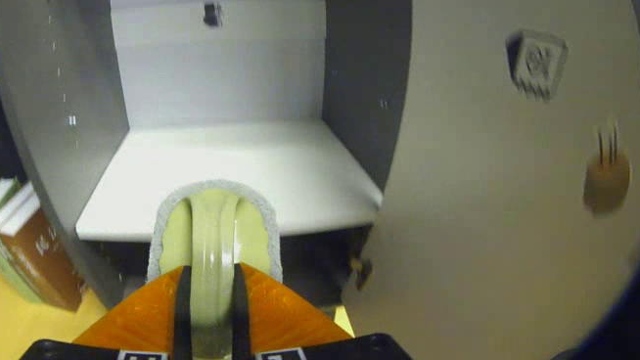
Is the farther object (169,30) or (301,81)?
(301,81)

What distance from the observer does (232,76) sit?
18.90 inches

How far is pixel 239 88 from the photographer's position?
496 millimetres

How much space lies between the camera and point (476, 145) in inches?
8.57

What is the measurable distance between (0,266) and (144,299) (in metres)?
0.471

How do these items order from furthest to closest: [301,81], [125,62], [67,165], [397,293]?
[301,81]
[125,62]
[397,293]
[67,165]

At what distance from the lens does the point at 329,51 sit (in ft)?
1.582

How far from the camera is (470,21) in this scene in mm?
187

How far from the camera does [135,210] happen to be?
0.976 ft

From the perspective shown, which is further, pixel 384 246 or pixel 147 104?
pixel 147 104

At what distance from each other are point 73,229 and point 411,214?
33.9 centimetres

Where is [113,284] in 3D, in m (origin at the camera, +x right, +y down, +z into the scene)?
(-0.261, 0.176, 0.349)

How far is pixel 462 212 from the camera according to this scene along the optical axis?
0.238m

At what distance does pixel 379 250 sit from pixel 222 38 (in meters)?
0.413

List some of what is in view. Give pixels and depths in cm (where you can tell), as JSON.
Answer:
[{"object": "cabinet door", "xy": [489, 164], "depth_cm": 20.6}, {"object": "pale green cup", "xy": [213, 244]}]

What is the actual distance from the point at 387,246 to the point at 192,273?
26.0 cm

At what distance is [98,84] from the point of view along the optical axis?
1.068 ft

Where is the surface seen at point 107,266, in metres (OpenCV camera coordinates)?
(-0.260, 0.141, 0.336)
